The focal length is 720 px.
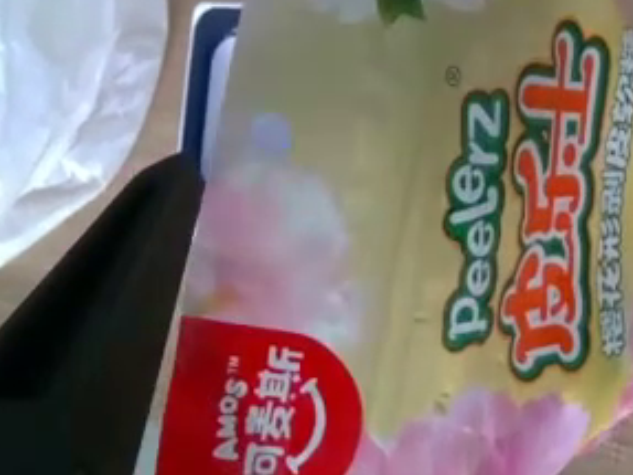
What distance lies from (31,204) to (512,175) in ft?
1.098

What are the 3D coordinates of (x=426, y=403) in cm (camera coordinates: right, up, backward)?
(2.1, -3.1, -13.8)

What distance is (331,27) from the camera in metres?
0.120

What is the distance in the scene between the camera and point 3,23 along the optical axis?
33.8 centimetres

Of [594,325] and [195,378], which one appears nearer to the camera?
[195,378]

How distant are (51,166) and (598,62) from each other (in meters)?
0.321

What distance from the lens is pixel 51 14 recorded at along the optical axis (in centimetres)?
35.3

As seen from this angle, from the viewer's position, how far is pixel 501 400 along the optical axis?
14.9cm

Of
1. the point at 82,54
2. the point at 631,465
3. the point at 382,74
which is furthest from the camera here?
the point at 82,54

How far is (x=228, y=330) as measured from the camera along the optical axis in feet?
0.413

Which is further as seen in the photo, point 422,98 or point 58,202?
point 58,202

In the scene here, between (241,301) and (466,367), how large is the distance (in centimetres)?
4.8

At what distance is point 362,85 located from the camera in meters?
0.122

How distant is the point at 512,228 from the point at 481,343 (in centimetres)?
2.4

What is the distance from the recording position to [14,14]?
1.118 feet

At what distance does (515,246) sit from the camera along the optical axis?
14.6 centimetres

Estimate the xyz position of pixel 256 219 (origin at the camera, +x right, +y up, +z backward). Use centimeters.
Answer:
(-1.0, 0.3, -12.5)

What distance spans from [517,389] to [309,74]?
0.262 ft

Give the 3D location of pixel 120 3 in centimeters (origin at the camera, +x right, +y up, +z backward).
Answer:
(-9.6, 11.7, -37.4)

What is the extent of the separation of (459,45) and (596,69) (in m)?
0.043

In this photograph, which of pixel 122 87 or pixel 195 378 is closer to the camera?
pixel 195 378

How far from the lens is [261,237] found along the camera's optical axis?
0.125 meters

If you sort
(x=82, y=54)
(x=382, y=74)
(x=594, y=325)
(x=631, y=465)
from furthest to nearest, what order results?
(x=82, y=54) > (x=631, y=465) > (x=594, y=325) > (x=382, y=74)
